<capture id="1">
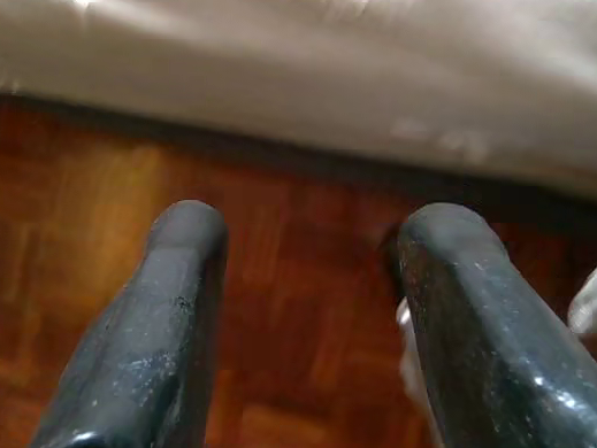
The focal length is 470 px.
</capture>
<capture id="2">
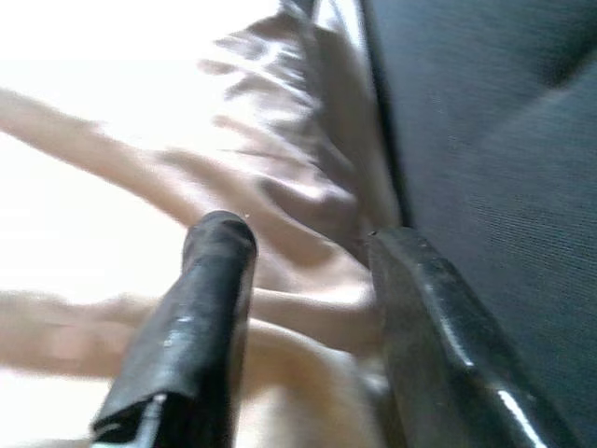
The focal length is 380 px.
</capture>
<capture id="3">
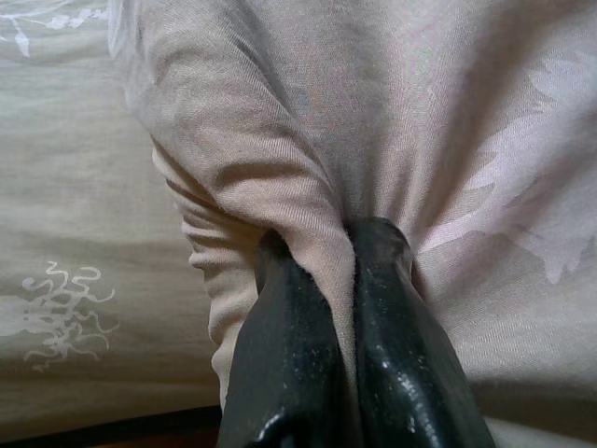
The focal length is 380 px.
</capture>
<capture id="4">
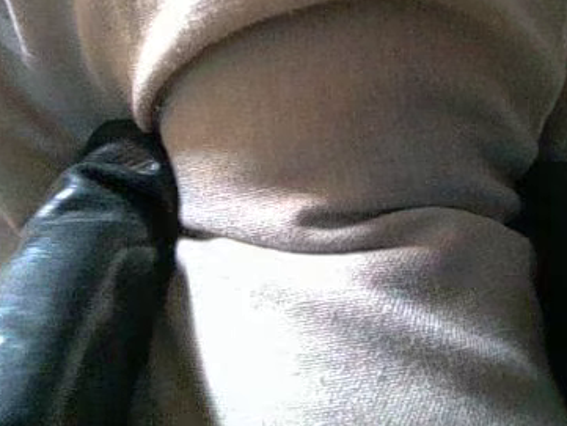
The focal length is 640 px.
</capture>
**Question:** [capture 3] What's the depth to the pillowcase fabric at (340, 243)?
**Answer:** about 0.069 m

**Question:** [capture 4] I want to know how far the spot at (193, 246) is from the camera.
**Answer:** about 0.077 m

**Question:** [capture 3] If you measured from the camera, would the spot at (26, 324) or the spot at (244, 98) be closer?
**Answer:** the spot at (244, 98)

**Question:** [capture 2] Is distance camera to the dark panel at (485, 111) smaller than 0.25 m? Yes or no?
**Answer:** yes

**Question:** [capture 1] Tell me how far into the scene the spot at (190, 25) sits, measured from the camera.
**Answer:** about 0.262 m

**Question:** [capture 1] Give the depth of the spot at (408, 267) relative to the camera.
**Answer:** about 0.099 m

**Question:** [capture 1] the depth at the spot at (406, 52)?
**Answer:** about 0.250 m

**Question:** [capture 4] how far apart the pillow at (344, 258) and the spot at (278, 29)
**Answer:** about 0.025 m

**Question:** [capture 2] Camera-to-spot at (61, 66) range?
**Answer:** about 0.198 m

